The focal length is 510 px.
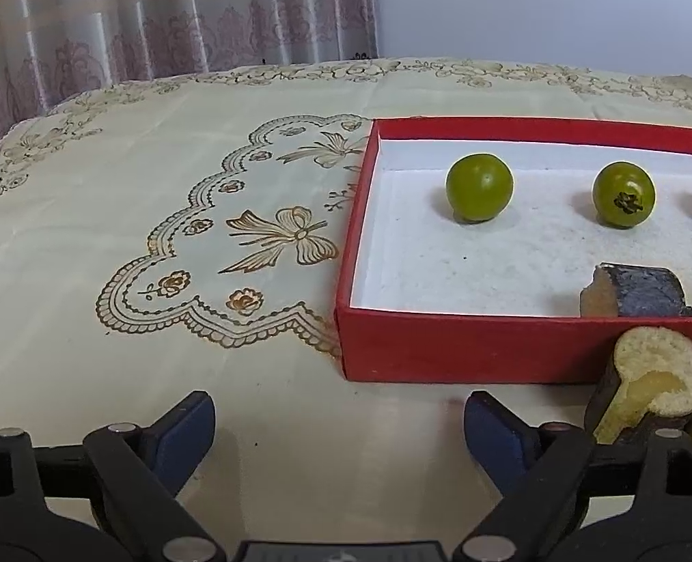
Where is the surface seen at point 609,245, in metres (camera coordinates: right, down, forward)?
(0.133, -0.018, 0.233)

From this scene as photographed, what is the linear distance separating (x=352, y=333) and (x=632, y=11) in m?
1.20

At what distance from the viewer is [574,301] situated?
0.20 m

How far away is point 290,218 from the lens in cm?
28.3

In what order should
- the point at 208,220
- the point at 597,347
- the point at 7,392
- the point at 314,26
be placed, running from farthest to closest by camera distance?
the point at 314,26 > the point at 208,220 > the point at 7,392 > the point at 597,347

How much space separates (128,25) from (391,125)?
0.77 m

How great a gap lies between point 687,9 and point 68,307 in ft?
4.26

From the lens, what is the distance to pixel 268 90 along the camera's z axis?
51.4cm

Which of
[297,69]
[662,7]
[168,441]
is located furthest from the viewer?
[662,7]

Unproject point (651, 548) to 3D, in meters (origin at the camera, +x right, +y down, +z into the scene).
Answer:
(0.042, 0.037, 0.054)

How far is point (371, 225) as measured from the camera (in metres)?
0.26

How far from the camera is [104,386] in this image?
0.615 ft

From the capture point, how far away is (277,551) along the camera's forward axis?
2.40 inches

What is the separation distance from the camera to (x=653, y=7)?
903 millimetres

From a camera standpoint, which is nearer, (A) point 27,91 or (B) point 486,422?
(B) point 486,422

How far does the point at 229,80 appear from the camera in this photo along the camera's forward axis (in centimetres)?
57.9

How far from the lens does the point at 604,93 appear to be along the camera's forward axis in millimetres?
457

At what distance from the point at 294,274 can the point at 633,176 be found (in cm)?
17.9

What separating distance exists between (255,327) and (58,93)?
0.82 m

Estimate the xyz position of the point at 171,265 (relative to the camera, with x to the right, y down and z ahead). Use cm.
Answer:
(-9.1, -0.8, 25.6)

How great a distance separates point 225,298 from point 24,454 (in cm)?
15.3

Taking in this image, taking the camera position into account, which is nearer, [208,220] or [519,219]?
[519,219]
